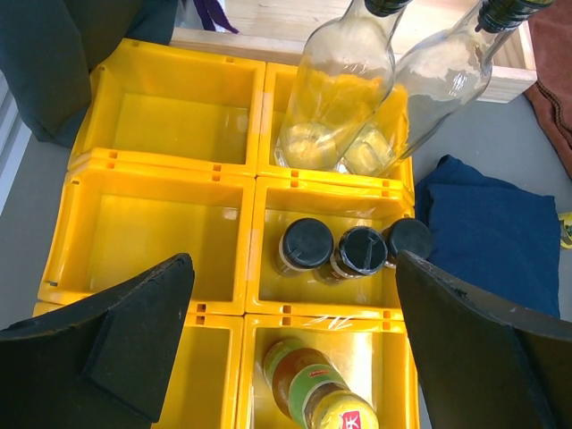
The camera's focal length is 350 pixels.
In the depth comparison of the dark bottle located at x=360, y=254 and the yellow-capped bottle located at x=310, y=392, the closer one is the yellow-capped bottle.
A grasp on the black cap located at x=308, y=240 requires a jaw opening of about 4 cm.
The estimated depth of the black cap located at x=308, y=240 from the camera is 28 cm.
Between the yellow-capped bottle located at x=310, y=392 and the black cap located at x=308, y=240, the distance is 11 cm.
